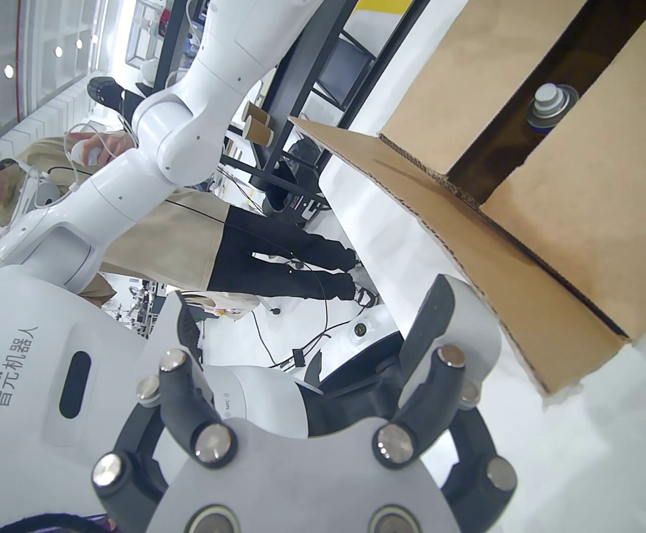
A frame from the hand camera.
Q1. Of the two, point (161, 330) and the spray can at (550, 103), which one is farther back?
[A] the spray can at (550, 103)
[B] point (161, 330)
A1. A

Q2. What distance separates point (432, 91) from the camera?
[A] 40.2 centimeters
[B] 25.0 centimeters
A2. B

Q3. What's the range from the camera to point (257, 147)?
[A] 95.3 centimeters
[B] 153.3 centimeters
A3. A

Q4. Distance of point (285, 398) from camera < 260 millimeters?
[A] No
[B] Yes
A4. A

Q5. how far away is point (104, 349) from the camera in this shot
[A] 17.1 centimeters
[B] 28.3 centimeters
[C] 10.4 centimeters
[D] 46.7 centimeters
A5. B

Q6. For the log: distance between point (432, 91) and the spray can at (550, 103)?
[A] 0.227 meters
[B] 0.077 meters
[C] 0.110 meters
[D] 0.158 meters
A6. C

